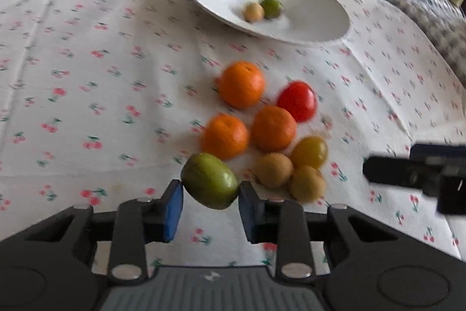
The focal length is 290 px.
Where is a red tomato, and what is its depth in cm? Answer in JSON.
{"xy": [297, 97], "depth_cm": 24.7}
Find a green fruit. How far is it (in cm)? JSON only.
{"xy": [207, 177], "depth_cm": 14.4}
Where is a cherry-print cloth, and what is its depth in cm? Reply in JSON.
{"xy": [41, 104], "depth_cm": 23.1}
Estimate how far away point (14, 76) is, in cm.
24.6
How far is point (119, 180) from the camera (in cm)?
20.0
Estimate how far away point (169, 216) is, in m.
0.11
